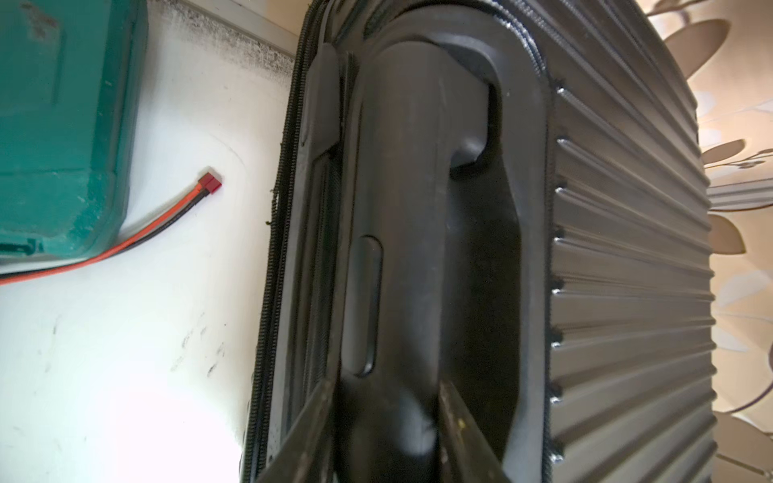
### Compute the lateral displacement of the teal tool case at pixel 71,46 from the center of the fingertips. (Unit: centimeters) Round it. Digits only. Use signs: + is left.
17

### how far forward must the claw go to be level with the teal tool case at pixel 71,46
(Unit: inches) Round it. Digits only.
5

